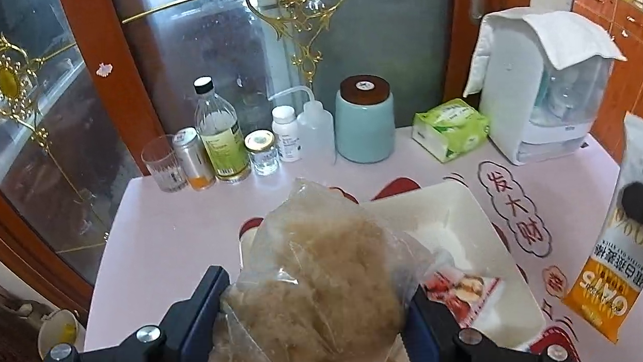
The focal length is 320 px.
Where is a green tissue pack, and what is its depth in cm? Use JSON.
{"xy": [450, 129], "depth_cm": 52.4}
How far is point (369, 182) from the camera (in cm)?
54.8
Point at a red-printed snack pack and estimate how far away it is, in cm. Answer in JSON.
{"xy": [462, 292], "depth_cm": 31.6}
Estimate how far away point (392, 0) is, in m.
0.48
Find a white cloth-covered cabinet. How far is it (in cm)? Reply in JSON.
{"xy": [547, 85], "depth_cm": 40.9}
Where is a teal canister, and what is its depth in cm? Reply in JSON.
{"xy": [365, 124], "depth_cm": 51.5}
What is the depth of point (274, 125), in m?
0.56
